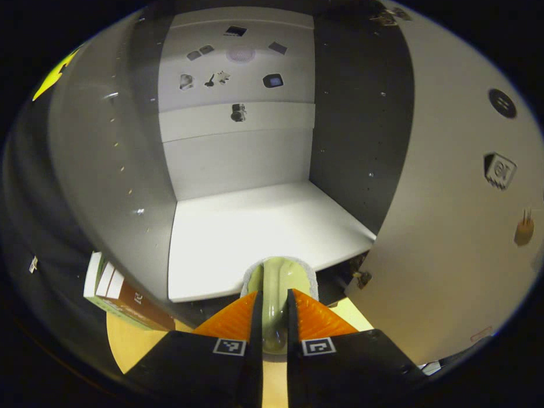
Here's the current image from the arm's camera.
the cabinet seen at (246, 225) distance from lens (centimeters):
36
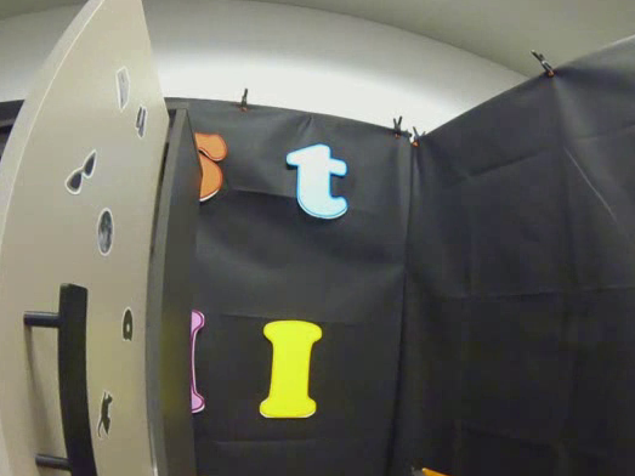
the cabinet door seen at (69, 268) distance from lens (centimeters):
10
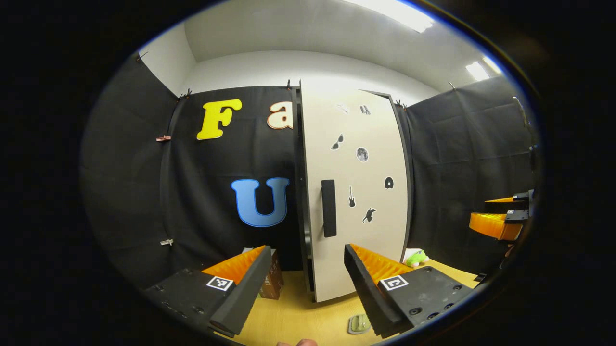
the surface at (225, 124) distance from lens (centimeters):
82
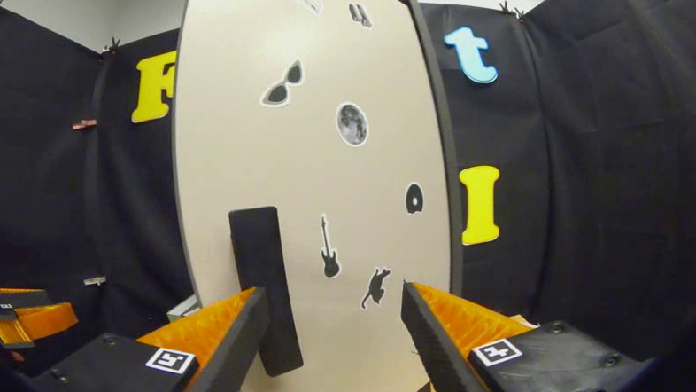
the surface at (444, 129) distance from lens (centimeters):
17
